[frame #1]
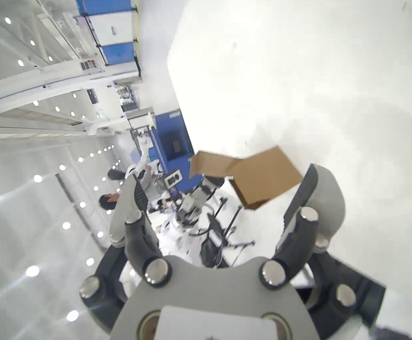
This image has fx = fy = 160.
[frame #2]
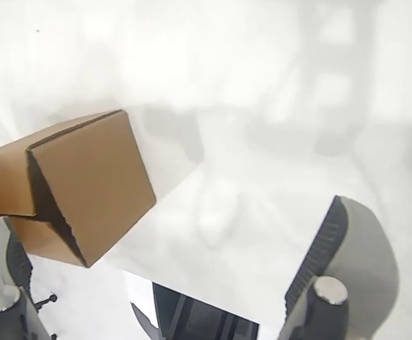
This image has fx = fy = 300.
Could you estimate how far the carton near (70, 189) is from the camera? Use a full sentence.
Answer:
Relative to the camera, the carton near (70, 189) sits at a depth of 16.3 cm.
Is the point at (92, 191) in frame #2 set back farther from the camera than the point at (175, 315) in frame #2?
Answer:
No.
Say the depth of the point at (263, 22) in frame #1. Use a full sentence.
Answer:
Measured from the camera, the point at (263, 22) in frame #1 is 22.6 cm away.
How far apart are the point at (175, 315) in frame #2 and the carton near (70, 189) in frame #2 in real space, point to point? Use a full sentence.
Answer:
As the crow flies, the point at (175, 315) in frame #2 to the carton near (70, 189) in frame #2 is 79.4 cm.
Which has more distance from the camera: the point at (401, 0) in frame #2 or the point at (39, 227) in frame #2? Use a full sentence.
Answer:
Of the pair the point at (39, 227) in frame #2 and the point at (401, 0) in frame #2, the one farther out is the point at (39, 227) in frame #2.
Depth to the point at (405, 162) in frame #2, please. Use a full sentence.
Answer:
Relative to the camera, the point at (405, 162) in frame #2 sits at a depth of 16.0 cm.
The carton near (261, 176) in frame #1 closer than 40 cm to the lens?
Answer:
Yes.
